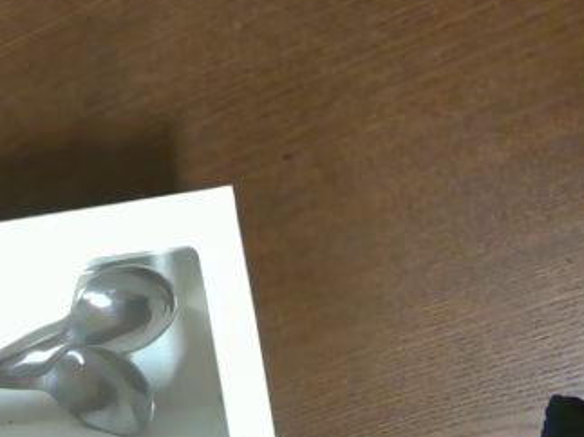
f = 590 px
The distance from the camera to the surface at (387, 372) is 0.280 m.
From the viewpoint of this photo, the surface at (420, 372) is 0.279 m away.
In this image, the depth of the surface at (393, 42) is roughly 0.271 m.
